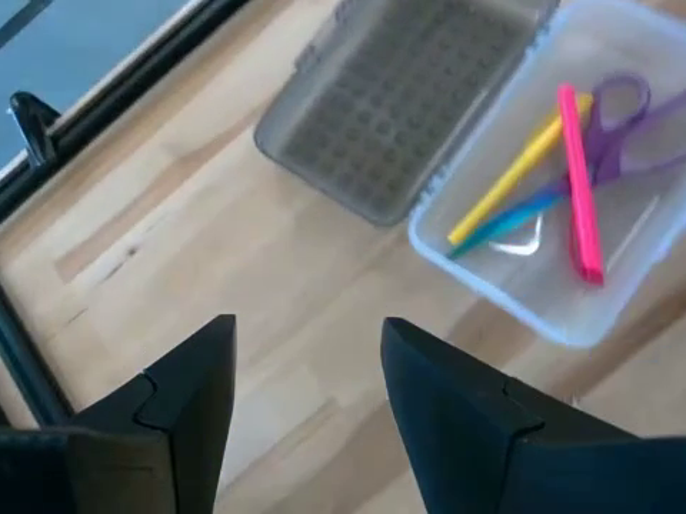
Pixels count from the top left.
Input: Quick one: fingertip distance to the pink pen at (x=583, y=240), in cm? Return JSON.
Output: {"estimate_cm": 27.3}
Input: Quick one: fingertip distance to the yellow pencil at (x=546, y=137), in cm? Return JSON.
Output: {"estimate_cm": 29.4}
